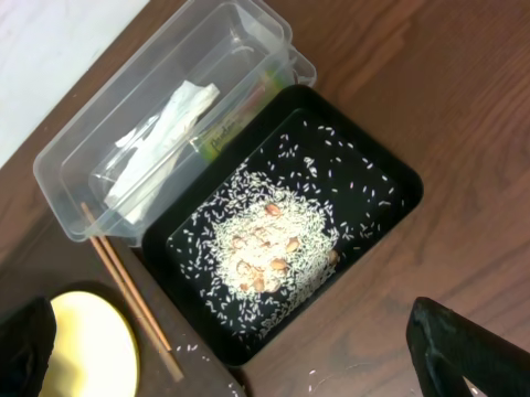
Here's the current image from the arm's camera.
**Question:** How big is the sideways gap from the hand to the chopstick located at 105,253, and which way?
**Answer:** It comes to 16.6 centimetres to the left.

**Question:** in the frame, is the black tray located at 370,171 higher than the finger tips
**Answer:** Yes.

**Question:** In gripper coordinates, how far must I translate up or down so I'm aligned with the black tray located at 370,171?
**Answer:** For the arm to point straight at the black tray located at 370,171, its up/down shift in the end effector's frame is 6.4 centimetres down.

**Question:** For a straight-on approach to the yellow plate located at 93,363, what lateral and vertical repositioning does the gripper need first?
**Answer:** Move 17.4 centimetres to the left and 31.6 centimetres down to align with the yellow plate located at 93,363.

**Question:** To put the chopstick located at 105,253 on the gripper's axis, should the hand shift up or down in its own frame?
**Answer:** In the gripper frame, the vertical direction toward the chopstick located at 105,253 is down.

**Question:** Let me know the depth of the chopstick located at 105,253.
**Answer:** Somewhere near 48.5 centimetres.

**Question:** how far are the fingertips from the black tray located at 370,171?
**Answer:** It's 33.6 centimetres.

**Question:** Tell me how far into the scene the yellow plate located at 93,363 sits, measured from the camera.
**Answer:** 46.1 centimetres, roughly.

